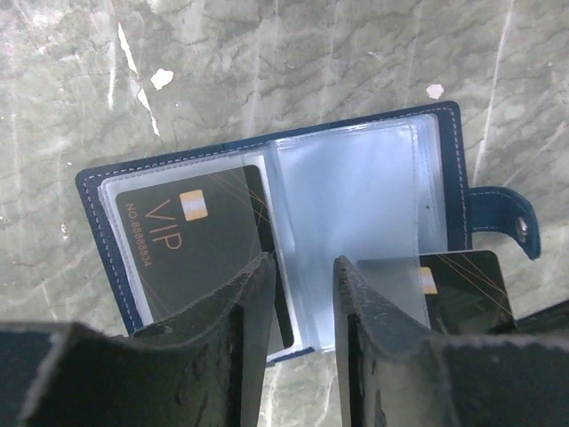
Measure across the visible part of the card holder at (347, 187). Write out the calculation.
Real size ≈ 17.0 cm
Edges: (109, 279), (525, 199)
Apparent size = sqrt((525 - 109)^2 + (279 - 199)^2) = 424 px
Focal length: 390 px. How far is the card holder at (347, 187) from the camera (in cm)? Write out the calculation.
Distance = focal length * real size / apparent size = 390 * 17.0 / 424 = 15.6 cm
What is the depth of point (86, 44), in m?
0.142
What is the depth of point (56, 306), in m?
0.164
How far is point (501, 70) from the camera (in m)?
0.168
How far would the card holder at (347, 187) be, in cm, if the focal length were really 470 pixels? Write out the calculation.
Distance = focal length * real size / apparent size = 470 * 17.0 / 424 = 18.8 cm
